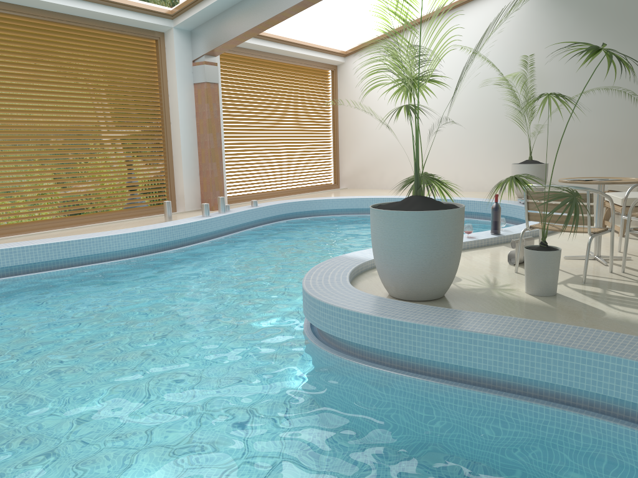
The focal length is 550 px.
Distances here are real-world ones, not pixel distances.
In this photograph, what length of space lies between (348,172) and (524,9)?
5.26 metres

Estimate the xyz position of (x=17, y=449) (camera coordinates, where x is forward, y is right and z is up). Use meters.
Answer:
(2.53, -1.38, -0.97)

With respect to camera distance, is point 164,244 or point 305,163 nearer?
point 164,244

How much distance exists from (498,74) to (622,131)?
2633 mm

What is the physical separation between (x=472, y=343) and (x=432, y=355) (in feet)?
0.82

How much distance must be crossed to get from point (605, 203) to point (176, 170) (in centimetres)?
661

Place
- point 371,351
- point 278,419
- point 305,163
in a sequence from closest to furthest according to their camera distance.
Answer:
point 278,419
point 371,351
point 305,163

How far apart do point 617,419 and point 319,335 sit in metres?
1.94

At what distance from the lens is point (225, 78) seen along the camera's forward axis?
10.8 metres

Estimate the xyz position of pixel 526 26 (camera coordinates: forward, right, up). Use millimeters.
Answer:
(10976, 4115, 4227)

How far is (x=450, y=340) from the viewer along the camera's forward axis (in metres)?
3.02

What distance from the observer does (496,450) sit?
2420 millimetres

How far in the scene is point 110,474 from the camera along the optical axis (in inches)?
91.1

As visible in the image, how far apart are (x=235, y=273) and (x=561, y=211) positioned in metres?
3.29

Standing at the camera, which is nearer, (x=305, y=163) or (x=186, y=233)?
(x=186, y=233)

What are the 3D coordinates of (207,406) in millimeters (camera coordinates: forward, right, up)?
(2908, -585, -880)

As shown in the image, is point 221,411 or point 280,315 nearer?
point 221,411

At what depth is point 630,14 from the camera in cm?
997

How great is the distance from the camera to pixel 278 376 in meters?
3.26

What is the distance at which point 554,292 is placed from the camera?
3.86 meters

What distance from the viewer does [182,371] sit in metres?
3.37

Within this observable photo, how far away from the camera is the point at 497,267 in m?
4.76

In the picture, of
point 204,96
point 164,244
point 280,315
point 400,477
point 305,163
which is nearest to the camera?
point 400,477
